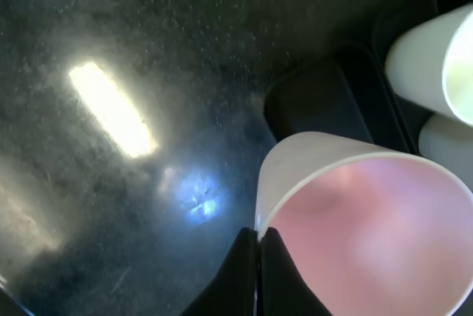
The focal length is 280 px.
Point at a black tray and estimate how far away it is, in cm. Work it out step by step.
Location: (331, 99)
Edge pixels: (273, 88), (393, 99)
Span in pixels = sqrt((393 - 273)**2 + (99 - 88)**2) = 121 px
True span ~ 9.5 cm
Distance = focal length * true span / span in pixels = 280 * 9.5 / 121 = 22.0 cm
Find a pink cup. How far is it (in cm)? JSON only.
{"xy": [374, 214], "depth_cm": 12.6}
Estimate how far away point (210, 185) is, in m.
0.260
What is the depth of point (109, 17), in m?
0.214
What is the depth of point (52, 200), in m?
0.244
